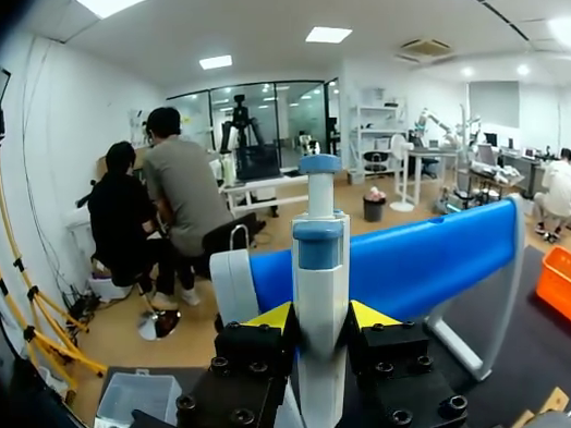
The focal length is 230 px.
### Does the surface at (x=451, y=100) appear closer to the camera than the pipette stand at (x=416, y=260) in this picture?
no

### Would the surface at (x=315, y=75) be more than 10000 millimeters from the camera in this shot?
no

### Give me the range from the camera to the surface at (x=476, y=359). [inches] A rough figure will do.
That's 8 inches.

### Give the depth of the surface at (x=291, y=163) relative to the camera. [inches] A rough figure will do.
Roughly 223 inches.

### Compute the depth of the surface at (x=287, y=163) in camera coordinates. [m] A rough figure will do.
It's about 5.65 meters away.

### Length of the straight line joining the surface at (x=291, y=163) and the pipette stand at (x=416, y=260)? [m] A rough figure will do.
I'd say 5.67 meters.

